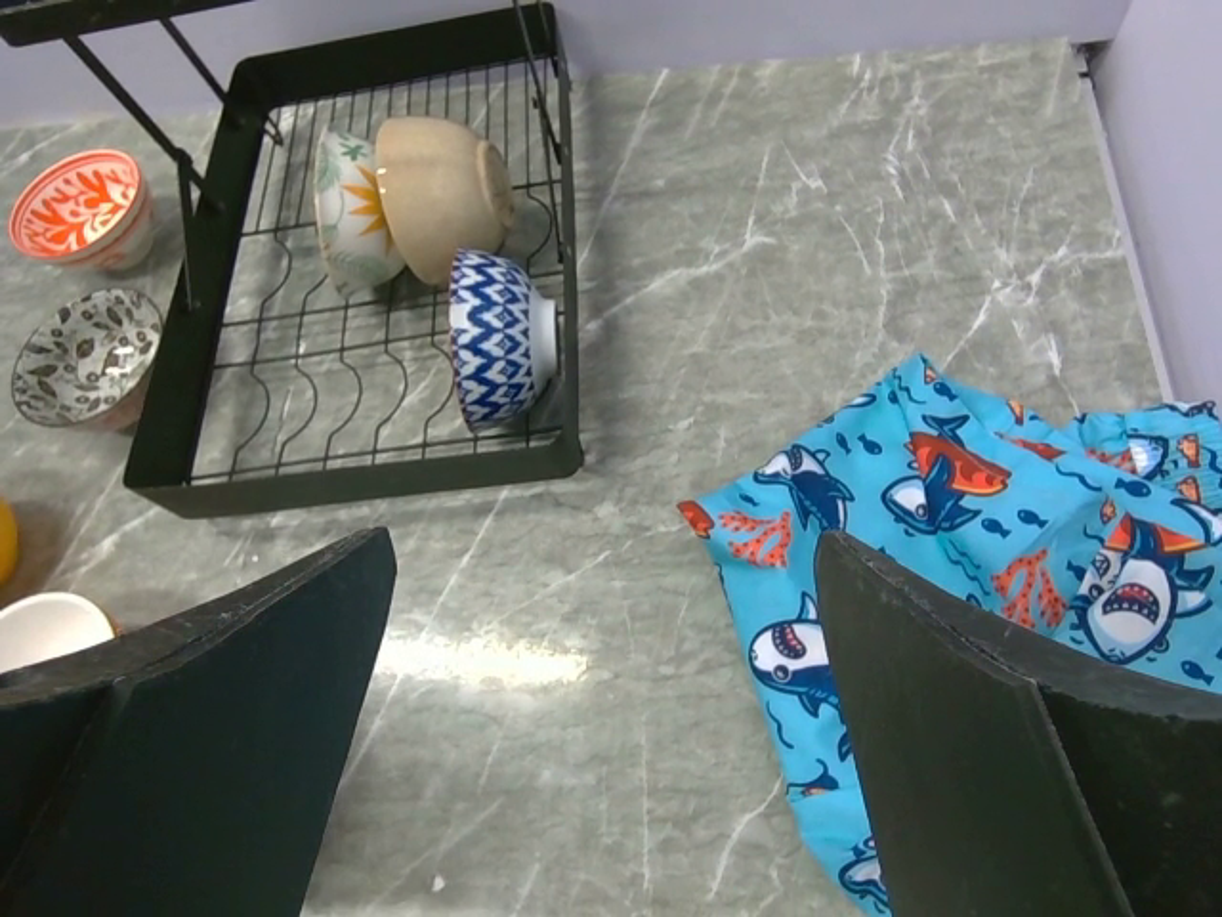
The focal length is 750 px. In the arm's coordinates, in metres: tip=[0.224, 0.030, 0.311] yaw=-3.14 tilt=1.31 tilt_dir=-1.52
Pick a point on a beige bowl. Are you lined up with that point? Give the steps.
Beige bowl: pixel (443, 180)
Where the gripper would land, going straight down: (712, 710)
Error right in the picture ≈ -0.151 m
Error up in the picture ≈ 0.317 m
Picture right, in the arm's axes = (cos(yaw), sin(yaw)) = (cos(-3.14), sin(-3.14)) = (-1.000, -0.002)
Picture up, in the arm's axes = (-sin(yaw), cos(yaw)) = (0.002, -1.000)
Move = error right × picture right + error up × picture up = -0.151 × (-1.000, -0.002) + 0.317 × (0.002, -1.000) = (0.152, -0.317) m
New position = tip + move = (0.224, 0.030) + (0.152, -0.317) = (0.376, -0.287) m
Distance to move = √(0.152² + (-0.317)²) = 0.352 m
Lined up (within 0.02 m)? 0.352 ≥ 0.02, so no
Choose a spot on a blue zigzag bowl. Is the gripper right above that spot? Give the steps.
Blue zigzag bowl: pixel (503, 323)
Where the gripper would land, going straight down: (712, 710)
Error right in the picture ≈ -0.103 m
Error up in the picture ≈ 0.200 m
Picture right, in the arm's axes = (cos(yaw), sin(yaw)) = (cos(-3.14), sin(-3.14)) = (-1.000, -0.002)
Picture up, in the arm's axes = (-sin(yaw), cos(yaw)) = (0.002, -1.000)
Move = error right × picture right + error up × picture up = -0.103 × (-1.000, -0.002) + 0.200 × (0.002, -1.000) = (0.103, -0.200) m
New position = tip + move = (0.224, 0.030) + (0.103, -0.200) = (0.327, -0.170) m
Distance to move = √(0.103² + (-0.200)²) = 0.225 m
Lined up (within 0.02 m)? 0.225 ≥ 0.02, so no
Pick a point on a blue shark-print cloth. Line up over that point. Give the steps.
Blue shark-print cloth: pixel (1079, 533)
Where the gripper would land, going straight down: (712, 710)
Error right in the picture ≈ 0.197 m
Error up in the picture ≈ 0.080 m
Picture right, in the arm's axes = (cos(yaw), sin(yaw)) = (cos(-3.14), sin(-3.14)) = (-1.000, -0.002)
Picture up, in the arm's axes = (-sin(yaw), cos(yaw)) = (0.002, -1.000)
Move = error right × picture right + error up × picture up = 0.197 × (-1.000, -0.002) + 0.080 × (0.002, -1.000) = (-0.197, -0.080) m
New position = tip + move = (0.224, 0.030) + (-0.197, -0.080) = (0.027, -0.050) m
Distance to move = √((-0.197)² + (-0.080)²) = 0.213 m
Lined up to begin with (within 0.02 m)? 0.213 ≥ 0.02, so no
